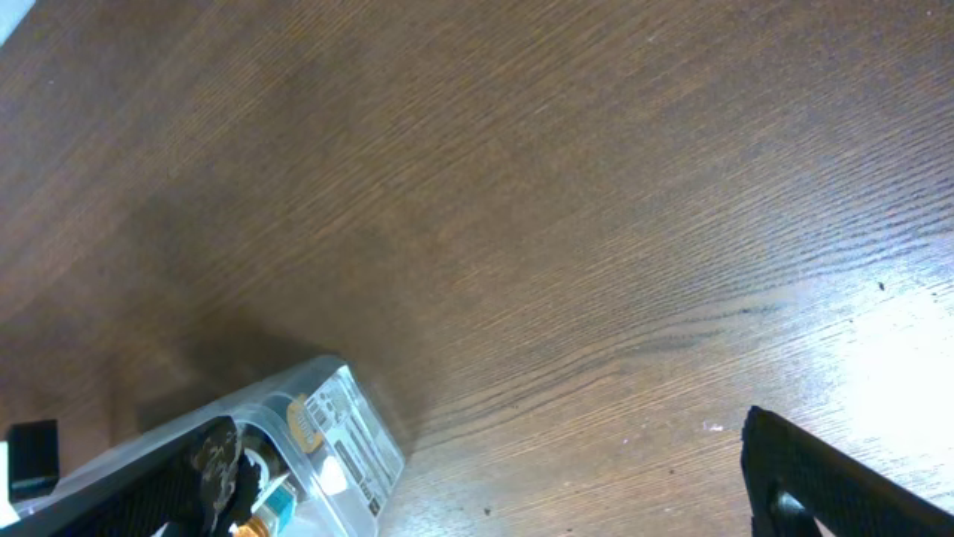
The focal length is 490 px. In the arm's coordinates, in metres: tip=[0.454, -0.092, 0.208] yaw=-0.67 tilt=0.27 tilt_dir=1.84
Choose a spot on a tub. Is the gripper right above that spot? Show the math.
Tub: pixel (336, 433)
Going straight down, the gripper lands at: (552, 233)
Offset right in the picture ≈ -0.125 m
Offset up in the picture ≈ -0.124 m
Picture right, in the arm's axes = (cos(yaw), sin(yaw)) = (cos(-0.67), sin(-0.67)) = (0.784, -0.621)
Picture up, in the arm's axes = (-sin(yaw), cos(yaw)) = (0.621, 0.784)
Move = offset right × picture right + offset up × picture up = -0.125 × (0.784, -0.621) + (-0.124) × (0.621, 0.784) = (-0.175, -0.020) m
New position = tip + move = (0.454, -0.092) + (-0.175, -0.020) = (0.279, -0.112) m
Length of the move = √((-0.175)² + (-0.020)²) = 0.176 m
Lined up (within 0.02 m)? 0.176 ≥ 0.02, so no
